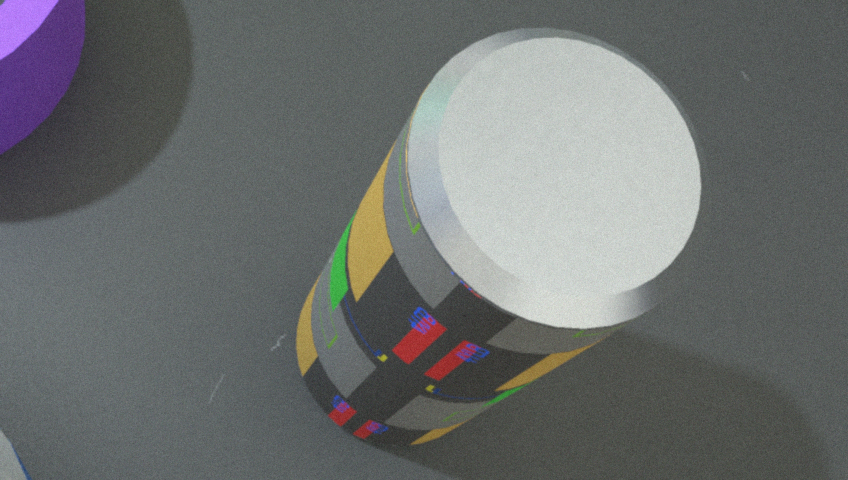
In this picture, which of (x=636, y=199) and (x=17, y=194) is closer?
(x=636, y=199)

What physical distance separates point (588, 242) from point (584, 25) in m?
0.188

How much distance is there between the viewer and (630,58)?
0.199 meters

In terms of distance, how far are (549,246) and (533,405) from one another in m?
0.141

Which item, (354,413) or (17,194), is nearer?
(354,413)

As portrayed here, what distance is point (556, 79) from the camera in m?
0.191

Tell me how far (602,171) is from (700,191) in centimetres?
1.7

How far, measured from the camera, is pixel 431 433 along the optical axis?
0.282 m

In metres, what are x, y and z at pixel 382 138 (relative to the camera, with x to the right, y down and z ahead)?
(-0.012, -0.029, 0.328)

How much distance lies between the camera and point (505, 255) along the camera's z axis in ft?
0.586

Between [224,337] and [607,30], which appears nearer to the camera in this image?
[224,337]

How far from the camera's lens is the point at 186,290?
30.1 cm

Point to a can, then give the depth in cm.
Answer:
[504,234], 18.0 cm

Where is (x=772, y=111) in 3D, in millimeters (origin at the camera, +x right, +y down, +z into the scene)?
(110, -41, 364)

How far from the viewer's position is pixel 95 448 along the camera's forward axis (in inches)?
11.15

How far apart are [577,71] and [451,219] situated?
0.116ft

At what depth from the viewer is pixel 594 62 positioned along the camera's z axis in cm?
19.4

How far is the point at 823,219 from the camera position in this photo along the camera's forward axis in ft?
1.169
